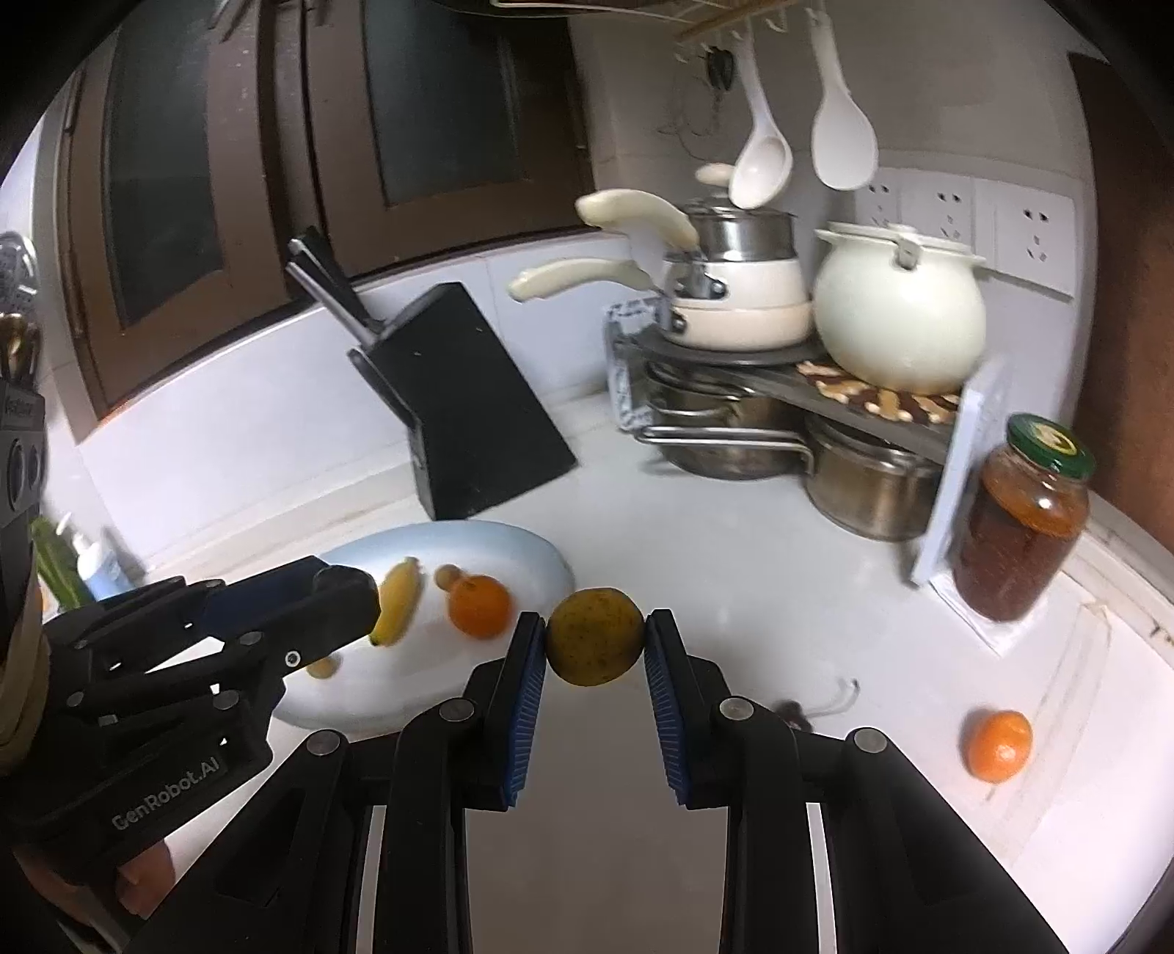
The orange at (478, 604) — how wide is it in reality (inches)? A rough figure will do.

I'd say 2 in.

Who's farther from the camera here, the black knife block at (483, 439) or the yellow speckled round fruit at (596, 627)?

The black knife block is further away.

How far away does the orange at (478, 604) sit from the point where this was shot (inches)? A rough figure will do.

12 in, roughly.

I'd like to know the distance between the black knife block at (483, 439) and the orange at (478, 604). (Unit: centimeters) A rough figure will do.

Best guess: 19 cm.

